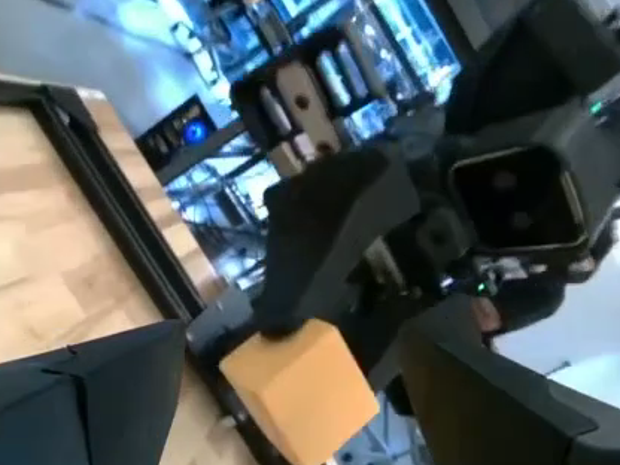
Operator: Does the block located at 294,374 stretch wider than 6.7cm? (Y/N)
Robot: N
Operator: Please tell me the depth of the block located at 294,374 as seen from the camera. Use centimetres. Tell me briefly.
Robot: 13.4cm.
